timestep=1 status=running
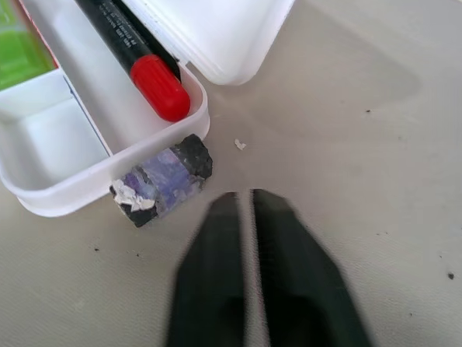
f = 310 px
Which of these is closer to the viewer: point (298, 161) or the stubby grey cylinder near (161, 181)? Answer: the stubby grey cylinder near (161, 181)
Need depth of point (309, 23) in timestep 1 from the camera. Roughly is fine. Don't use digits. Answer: one hundred eighty millimetres
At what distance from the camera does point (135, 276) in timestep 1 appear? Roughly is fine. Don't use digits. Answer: one hundred four millimetres
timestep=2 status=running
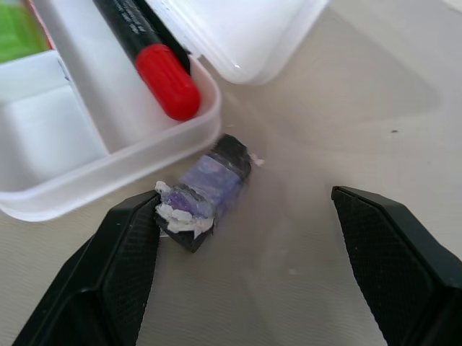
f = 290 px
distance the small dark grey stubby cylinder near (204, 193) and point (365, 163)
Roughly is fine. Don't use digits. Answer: sixty-nine millimetres
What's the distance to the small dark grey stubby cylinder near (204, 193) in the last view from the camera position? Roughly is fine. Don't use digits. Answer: eighty-nine millimetres
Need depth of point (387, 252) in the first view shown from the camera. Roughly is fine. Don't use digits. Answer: one hundred twelve millimetres
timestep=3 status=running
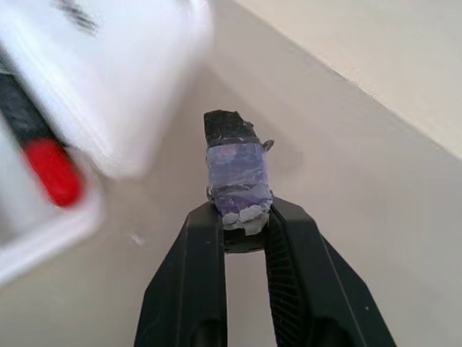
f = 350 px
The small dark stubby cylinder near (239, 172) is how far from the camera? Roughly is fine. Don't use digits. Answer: eighty-nine millimetres
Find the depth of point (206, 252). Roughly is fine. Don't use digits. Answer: sixty-eight millimetres
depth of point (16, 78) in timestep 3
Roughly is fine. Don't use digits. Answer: one hundred eighty-two millimetres
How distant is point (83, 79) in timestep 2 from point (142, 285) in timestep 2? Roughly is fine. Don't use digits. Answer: ninety-six millimetres
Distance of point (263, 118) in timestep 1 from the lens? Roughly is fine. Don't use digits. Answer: one hundred forty-one millimetres
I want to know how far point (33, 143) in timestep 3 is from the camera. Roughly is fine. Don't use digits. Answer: one hundred fifty-eight millimetres
